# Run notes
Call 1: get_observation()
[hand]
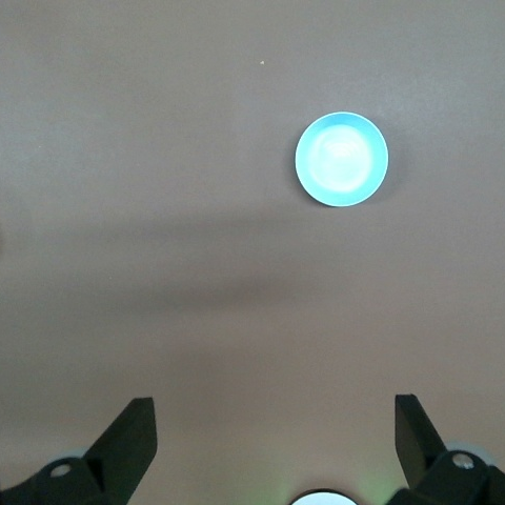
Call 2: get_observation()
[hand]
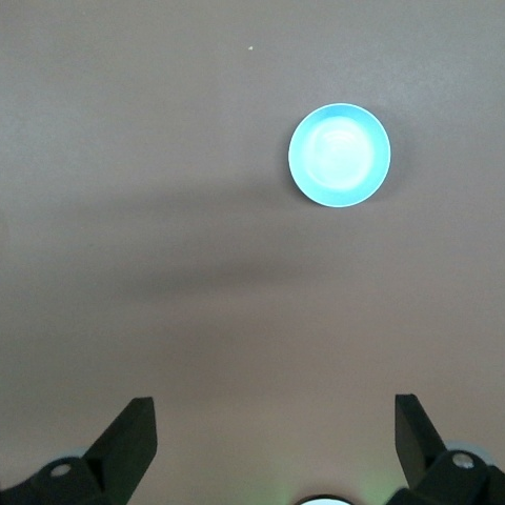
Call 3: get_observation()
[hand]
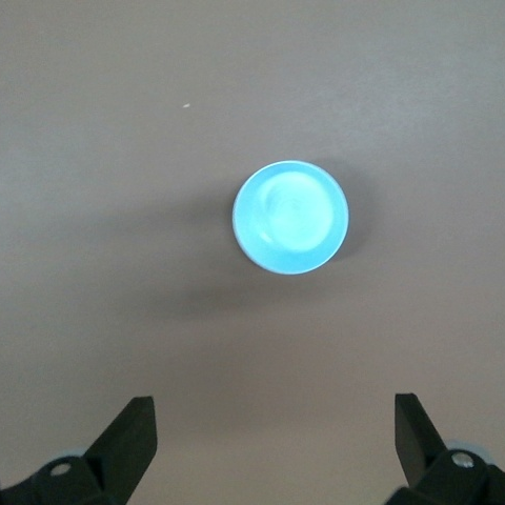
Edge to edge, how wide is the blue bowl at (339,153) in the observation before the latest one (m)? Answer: 0.125m
